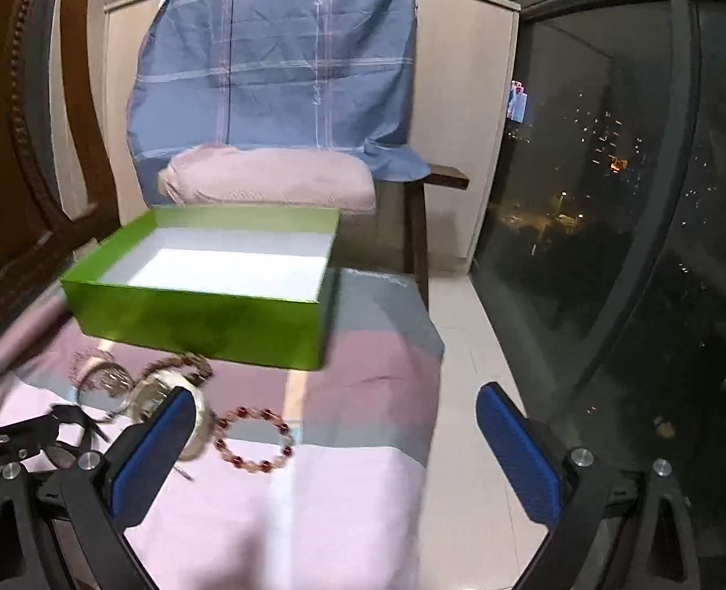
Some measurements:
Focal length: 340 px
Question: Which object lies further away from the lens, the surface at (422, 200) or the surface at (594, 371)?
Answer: The surface at (422, 200) is further away.

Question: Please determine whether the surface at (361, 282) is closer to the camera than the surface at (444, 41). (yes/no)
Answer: Yes

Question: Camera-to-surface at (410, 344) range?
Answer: 32.7 centimeters.

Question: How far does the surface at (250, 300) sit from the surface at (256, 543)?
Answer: Straight line: 17.1 centimeters.

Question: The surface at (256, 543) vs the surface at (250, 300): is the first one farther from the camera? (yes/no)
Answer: No

